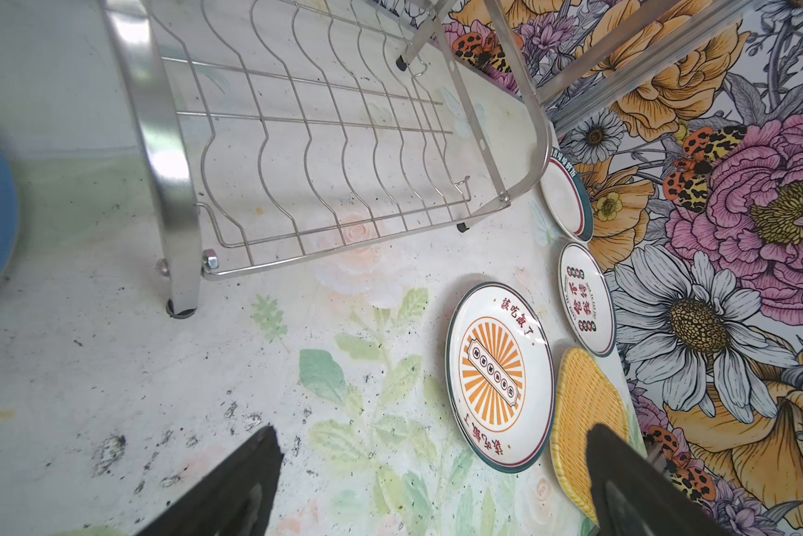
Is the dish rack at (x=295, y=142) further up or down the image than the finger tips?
Up

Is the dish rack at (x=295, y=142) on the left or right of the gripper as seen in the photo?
Left

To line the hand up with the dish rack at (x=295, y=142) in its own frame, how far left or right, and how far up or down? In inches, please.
Left by 5.3 in, up by 2.1 in

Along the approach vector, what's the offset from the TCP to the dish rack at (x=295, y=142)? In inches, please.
10.0 in

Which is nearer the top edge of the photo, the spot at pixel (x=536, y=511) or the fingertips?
The fingertips

